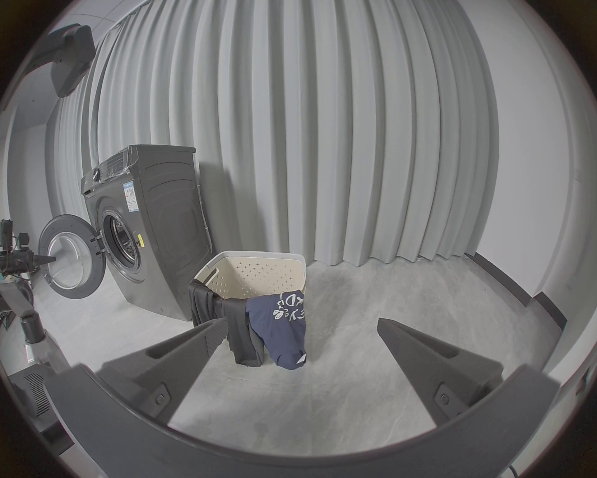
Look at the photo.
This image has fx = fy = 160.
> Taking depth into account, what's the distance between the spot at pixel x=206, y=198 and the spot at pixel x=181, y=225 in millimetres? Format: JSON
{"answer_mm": 347}
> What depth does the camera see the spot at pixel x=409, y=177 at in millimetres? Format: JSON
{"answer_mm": 857}
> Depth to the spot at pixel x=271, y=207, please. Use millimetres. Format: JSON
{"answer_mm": 965}
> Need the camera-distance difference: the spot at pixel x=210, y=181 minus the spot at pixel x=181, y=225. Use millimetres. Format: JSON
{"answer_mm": 254}
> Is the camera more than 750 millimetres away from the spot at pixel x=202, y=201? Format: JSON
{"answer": true}
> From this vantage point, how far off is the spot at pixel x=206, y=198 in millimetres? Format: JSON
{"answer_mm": 948}
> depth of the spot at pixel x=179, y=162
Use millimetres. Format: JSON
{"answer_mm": 607}
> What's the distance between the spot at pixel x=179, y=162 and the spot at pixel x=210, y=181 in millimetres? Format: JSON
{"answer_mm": 312}
